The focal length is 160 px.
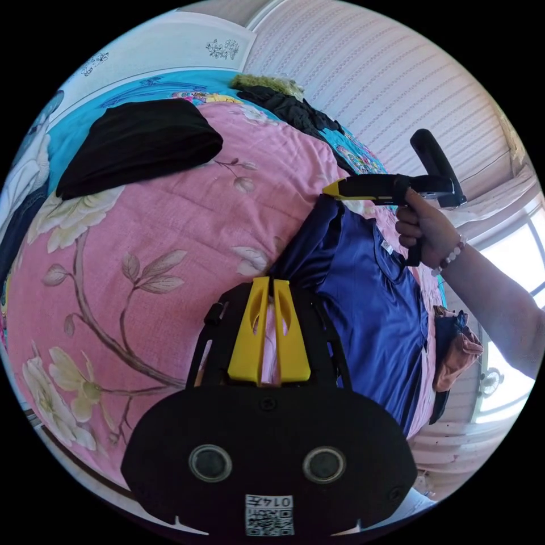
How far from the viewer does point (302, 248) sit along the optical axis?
0.204 m

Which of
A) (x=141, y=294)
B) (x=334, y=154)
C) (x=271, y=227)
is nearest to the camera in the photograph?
(x=141, y=294)

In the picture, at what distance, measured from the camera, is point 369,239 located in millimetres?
314

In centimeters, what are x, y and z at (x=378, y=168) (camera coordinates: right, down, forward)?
(79.5, -83.6, 89.0)

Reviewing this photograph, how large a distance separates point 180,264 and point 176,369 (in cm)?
9.8

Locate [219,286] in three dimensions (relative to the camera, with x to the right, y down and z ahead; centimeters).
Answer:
(-5.4, 0.9, 15.1)

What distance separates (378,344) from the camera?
0.236m

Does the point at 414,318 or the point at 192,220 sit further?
the point at 414,318

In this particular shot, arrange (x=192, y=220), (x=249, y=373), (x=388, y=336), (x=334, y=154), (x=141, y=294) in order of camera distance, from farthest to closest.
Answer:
(x=334, y=154), (x=388, y=336), (x=192, y=220), (x=141, y=294), (x=249, y=373)

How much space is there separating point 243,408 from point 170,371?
0.349ft

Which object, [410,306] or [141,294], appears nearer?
[141,294]

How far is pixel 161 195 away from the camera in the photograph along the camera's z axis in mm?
153

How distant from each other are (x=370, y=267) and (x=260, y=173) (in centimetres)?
27.9

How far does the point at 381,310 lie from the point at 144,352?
0.373 meters

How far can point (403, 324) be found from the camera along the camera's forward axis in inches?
12.63

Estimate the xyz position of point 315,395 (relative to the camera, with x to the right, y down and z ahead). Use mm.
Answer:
(15, 43, 47)

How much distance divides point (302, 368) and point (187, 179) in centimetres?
24.0

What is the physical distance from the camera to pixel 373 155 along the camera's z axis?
41.80 inches

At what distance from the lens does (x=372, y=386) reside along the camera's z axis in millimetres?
202

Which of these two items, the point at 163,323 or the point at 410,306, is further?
the point at 410,306

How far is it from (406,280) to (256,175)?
0.487 m

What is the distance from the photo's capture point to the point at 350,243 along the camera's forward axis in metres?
0.278

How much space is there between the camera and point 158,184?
153mm
